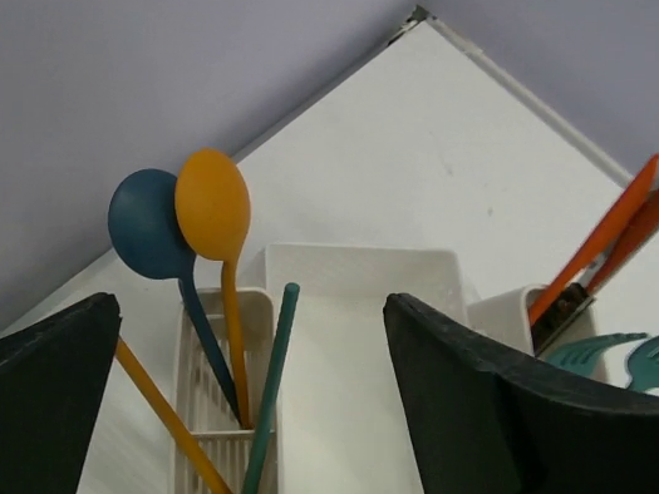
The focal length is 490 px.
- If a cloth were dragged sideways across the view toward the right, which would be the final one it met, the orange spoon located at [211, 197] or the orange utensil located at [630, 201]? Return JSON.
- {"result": "the orange utensil"}
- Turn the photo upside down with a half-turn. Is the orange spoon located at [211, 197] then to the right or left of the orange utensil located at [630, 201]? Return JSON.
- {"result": "right"}
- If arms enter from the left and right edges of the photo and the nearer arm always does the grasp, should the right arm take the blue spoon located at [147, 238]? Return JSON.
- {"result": "no"}
